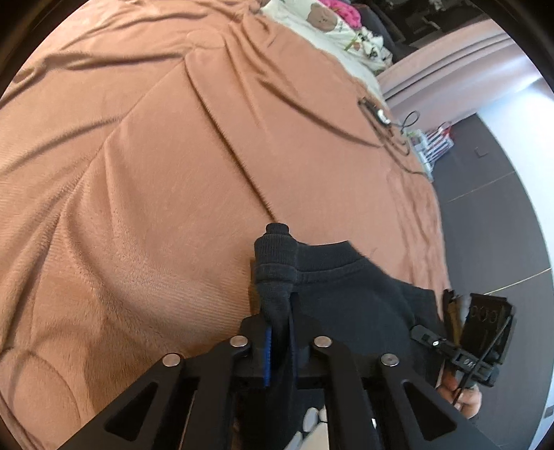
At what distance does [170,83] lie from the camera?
0.143 m

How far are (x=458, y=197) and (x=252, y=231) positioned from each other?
5.261 ft

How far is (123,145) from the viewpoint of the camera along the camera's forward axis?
10.2cm

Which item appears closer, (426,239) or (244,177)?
(244,177)

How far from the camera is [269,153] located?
7.07 inches

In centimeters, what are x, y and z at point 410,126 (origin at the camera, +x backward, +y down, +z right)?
(-124.2, -72.7, 95.0)

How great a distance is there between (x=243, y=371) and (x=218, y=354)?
0.035 ft

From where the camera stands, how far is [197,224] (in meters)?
0.117

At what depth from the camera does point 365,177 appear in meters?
0.292

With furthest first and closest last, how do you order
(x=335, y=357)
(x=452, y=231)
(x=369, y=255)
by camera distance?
1. (x=452, y=231)
2. (x=369, y=255)
3. (x=335, y=357)

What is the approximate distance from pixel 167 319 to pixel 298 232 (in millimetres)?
110

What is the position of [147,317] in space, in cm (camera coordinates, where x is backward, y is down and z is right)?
(-8.2, 4.2, -6.0)

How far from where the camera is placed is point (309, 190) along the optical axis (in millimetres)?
194

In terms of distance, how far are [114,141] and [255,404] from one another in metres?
0.171

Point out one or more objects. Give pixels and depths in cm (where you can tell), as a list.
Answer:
- black cable (377, 114)
- brown blanket (170, 173): 11.7 cm
- small black garment (347, 290)

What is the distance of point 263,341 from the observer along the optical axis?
7.7 centimetres

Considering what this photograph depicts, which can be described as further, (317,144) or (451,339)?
(451,339)

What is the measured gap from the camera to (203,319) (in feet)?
0.321
